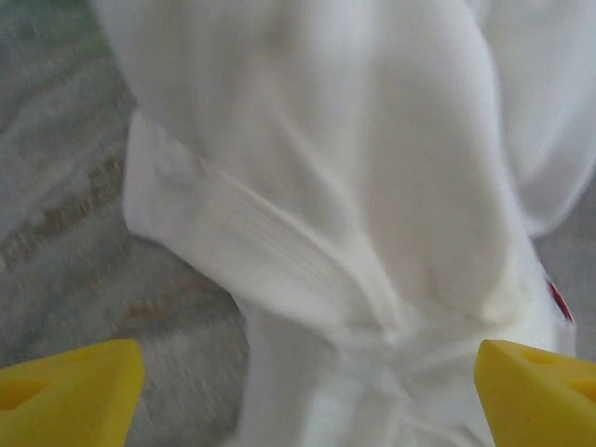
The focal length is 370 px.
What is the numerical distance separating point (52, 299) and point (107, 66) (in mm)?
209

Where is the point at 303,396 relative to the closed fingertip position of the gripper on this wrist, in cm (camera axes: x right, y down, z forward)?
(-0.1, 5.3, 9.3)

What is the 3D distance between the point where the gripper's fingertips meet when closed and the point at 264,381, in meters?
0.115

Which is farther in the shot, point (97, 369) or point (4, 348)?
point (4, 348)

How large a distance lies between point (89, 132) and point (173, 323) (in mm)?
172

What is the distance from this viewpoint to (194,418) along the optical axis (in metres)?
0.186

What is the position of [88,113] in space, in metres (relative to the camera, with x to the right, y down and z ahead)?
(-0.172, -0.089, 0.290)

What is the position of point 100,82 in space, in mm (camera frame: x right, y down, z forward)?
(-172, -120, 307)

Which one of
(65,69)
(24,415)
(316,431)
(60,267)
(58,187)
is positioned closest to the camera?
(24,415)

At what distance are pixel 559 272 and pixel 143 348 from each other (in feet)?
0.821

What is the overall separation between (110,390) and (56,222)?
0.677 ft

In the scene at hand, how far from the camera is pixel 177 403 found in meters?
0.190

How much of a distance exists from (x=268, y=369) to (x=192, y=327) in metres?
0.050

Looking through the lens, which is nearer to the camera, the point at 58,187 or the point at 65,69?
the point at 58,187

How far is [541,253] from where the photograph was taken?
0.745 feet

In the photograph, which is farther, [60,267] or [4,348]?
[60,267]

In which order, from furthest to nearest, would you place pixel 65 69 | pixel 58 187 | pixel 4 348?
1. pixel 65 69
2. pixel 58 187
3. pixel 4 348

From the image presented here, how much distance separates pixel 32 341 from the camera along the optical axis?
0.206 m

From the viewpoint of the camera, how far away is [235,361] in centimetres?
20.0

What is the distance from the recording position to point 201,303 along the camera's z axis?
0.216 metres

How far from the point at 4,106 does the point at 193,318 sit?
0.248 m

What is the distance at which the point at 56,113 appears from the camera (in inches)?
11.43

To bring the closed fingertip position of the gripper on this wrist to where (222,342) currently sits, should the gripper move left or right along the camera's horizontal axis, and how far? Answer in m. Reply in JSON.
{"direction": "left", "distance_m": 0.046}

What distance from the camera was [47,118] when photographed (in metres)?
0.288

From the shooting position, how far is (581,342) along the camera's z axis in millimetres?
202

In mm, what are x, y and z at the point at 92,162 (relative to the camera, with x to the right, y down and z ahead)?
(-154, -45, 266)

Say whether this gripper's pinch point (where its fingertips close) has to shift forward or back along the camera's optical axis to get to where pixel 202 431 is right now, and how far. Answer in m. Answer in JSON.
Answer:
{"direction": "forward", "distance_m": 0.091}
